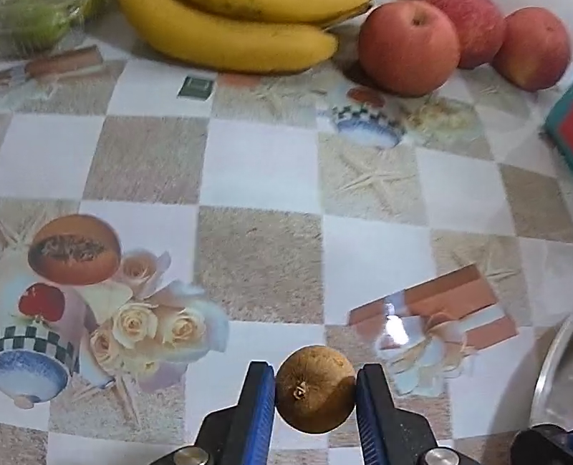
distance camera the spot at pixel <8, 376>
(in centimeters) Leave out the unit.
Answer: 17.8
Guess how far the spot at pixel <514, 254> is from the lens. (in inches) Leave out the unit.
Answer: 10.2
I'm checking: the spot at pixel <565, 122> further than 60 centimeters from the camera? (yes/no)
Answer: No
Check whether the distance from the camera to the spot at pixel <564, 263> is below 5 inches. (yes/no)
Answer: No
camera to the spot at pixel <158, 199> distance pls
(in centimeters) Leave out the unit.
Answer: 23.5
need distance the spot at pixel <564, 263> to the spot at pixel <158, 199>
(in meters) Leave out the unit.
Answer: 0.269
